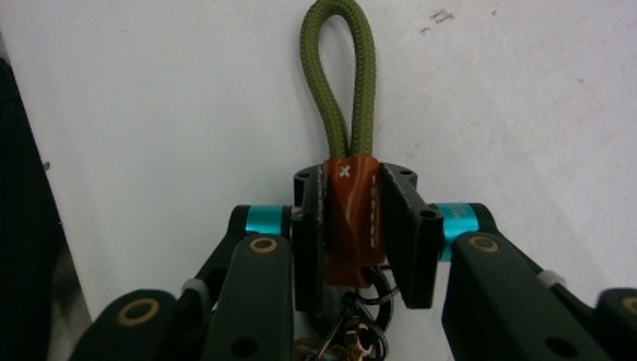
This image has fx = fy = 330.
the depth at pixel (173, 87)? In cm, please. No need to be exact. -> 13 centimeters.
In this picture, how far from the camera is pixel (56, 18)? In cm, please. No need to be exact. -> 13 centimeters.
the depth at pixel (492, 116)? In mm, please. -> 119 millimeters.
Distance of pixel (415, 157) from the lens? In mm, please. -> 116 millimeters.
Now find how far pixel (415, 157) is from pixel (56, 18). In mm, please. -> 155 millimeters.
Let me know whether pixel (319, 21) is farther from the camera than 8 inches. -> No.
